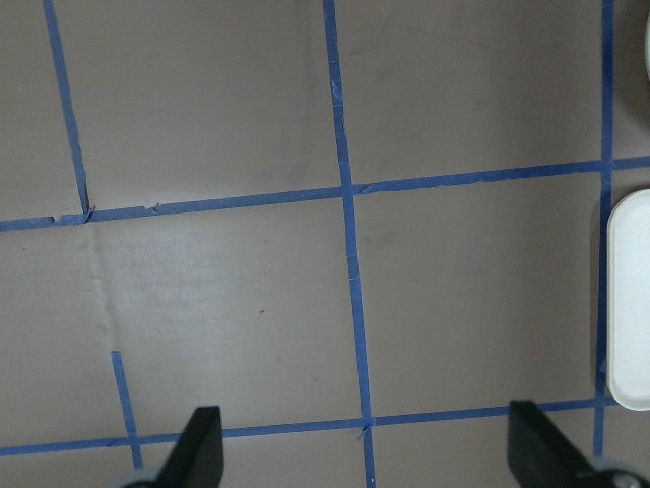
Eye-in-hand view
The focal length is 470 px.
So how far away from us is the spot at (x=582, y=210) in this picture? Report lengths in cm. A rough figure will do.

~44 centimetres.

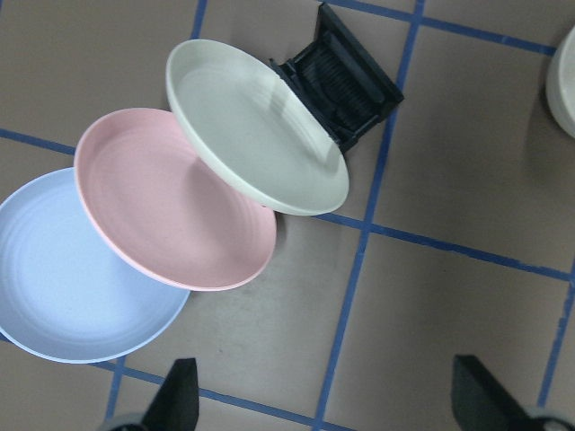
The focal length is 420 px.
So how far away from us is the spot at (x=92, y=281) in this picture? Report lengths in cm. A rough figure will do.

~45 centimetres.

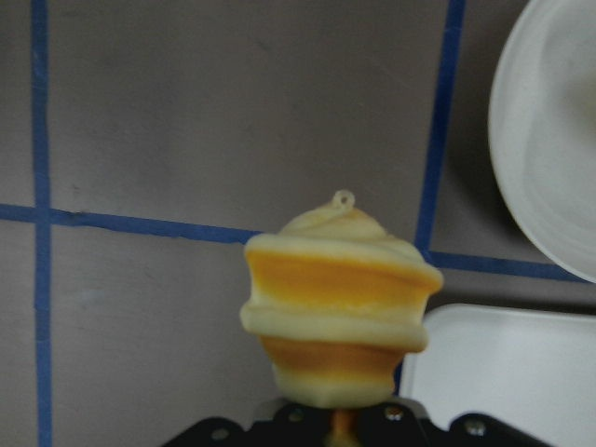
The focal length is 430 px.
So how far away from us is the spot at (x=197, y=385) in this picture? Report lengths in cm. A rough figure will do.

~29 centimetres.

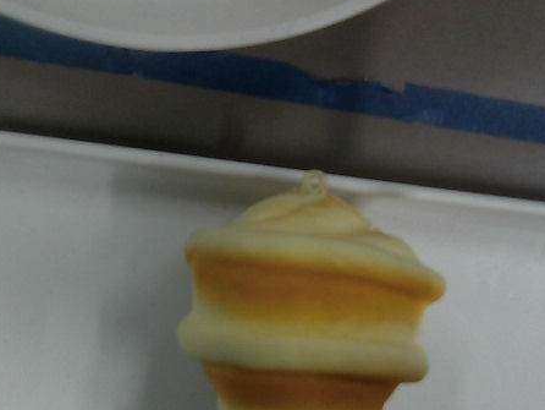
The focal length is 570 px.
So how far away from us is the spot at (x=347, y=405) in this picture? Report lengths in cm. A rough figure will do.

~11 centimetres.

